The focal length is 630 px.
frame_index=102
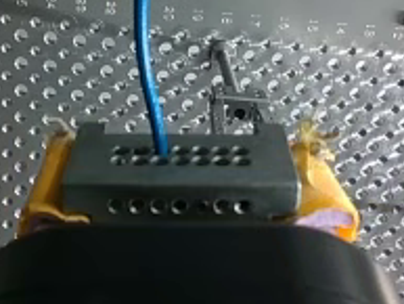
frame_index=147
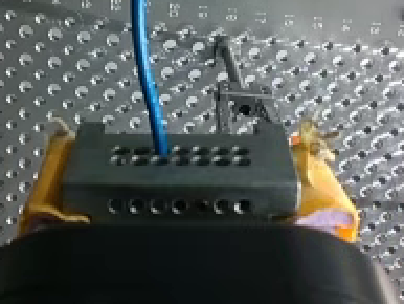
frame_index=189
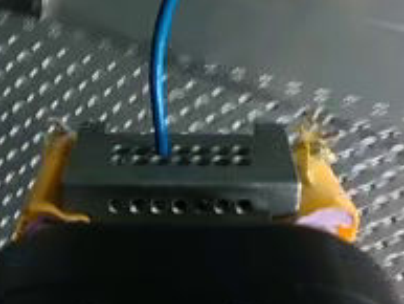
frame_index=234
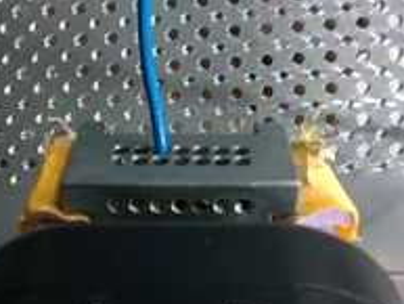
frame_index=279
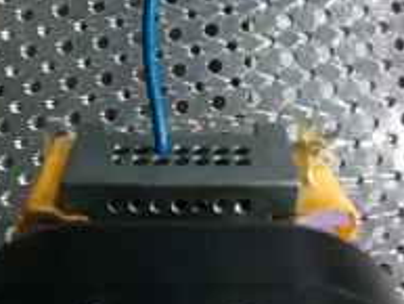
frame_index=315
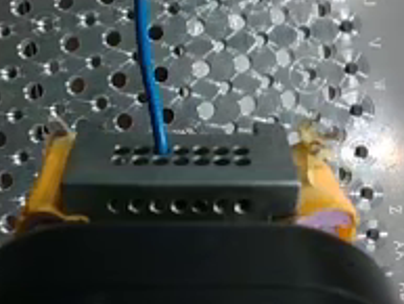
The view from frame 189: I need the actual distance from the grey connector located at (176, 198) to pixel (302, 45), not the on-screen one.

About 329 mm, straight-line.

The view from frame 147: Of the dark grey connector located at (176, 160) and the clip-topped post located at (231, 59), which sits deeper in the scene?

The clip-topped post lies farther out.

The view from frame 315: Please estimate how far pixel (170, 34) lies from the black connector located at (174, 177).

Roughly 189 mm in a straight line.

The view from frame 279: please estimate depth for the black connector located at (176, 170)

Depth: 115 mm.

